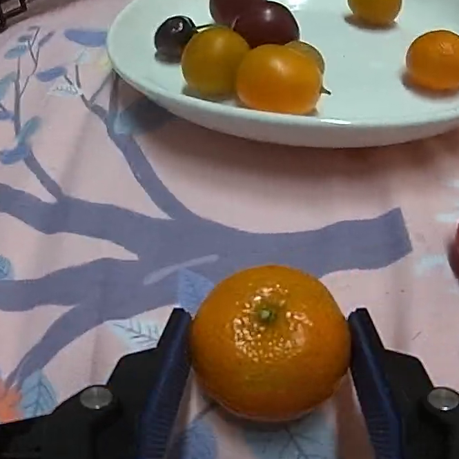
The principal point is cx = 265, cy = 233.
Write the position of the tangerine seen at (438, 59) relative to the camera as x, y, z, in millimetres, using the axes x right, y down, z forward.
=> 90, -78, 200
